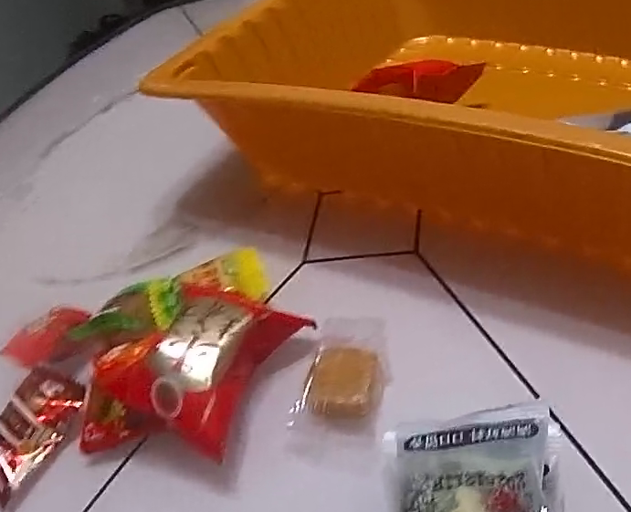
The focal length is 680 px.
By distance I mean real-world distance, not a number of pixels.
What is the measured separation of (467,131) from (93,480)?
0.557 feet

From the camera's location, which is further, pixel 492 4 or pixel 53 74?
pixel 53 74

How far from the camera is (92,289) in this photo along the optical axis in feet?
1.00

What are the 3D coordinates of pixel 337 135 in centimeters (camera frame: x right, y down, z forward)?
(0.7, -4.6, 26.0)

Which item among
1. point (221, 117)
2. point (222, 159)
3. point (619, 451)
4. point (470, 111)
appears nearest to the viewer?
point (619, 451)

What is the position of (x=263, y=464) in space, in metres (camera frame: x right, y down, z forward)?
(-0.018, 0.065, 0.209)

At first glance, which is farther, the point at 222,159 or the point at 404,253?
the point at 222,159

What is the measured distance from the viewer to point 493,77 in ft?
1.16

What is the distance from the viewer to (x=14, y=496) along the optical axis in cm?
22.8

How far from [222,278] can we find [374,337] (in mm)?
65

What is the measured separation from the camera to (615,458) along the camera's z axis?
17.5cm

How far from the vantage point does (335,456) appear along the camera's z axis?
0.667 ft

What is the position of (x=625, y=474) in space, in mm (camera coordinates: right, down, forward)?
(87, 60, 171)

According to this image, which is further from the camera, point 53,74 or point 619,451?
point 53,74

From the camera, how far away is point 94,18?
294.4 centimetres

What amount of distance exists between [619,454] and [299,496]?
96 mm

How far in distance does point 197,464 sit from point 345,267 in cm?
9.6

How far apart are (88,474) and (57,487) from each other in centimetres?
1.4

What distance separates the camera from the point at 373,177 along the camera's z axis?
0.899ft

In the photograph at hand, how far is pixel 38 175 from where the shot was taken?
0.42 m

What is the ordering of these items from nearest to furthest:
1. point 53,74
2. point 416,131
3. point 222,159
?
1. point 416,131
2. point 222,159
3. point 53,74

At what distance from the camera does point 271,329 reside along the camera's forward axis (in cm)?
22.5

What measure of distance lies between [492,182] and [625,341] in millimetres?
72
